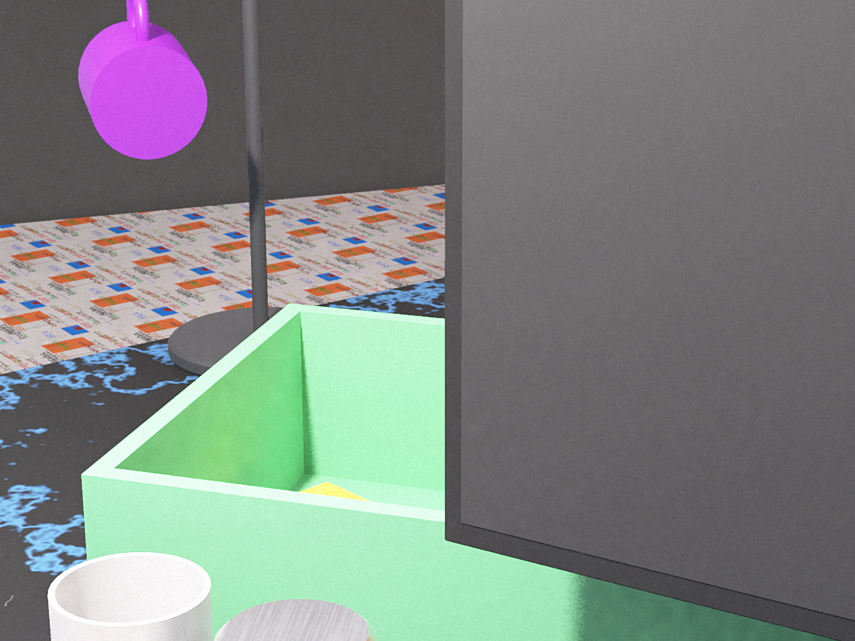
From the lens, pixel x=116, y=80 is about 1.32 m away.
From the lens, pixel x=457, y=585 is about 0.94 m away.
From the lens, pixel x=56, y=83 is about 4.04 m away.
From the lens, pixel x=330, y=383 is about 1.26 m away.
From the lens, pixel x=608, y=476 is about 0.82 m away.
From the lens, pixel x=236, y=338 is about 1.52 m away.
